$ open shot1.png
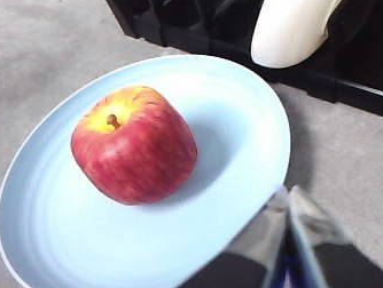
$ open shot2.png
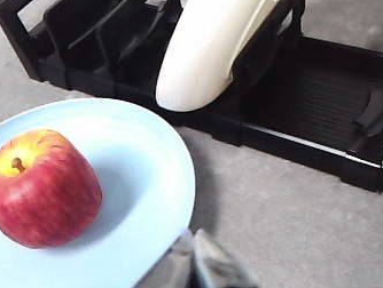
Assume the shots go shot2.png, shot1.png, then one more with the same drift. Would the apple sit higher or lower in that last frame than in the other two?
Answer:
Higher
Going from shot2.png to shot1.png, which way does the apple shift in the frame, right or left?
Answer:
Right
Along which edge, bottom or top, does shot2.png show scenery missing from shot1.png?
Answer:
Top
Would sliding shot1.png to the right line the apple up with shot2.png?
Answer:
No
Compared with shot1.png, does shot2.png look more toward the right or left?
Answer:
Right
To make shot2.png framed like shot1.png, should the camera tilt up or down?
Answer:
Down
